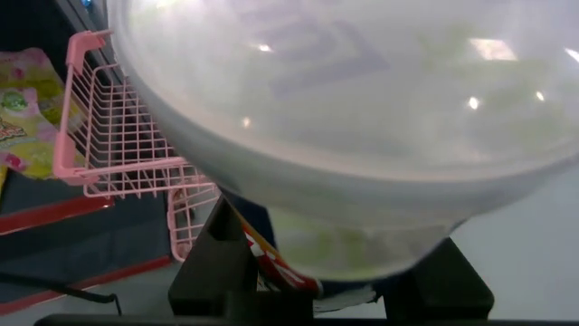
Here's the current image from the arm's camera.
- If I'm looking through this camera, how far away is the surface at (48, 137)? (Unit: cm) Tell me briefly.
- The distance between the lens and the surface at (48, 137) is 54.5 centimetres.
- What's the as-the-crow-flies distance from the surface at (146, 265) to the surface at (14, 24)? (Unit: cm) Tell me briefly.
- The surface at (14, 24) lies at a distance from the surface at (146, 265) of about 71.6 centimetres.
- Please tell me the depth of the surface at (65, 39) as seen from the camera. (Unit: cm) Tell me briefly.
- The surface at (65, 39) lies at roughly 55.4 centimetres from the camera.
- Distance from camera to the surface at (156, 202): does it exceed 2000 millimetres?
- nope
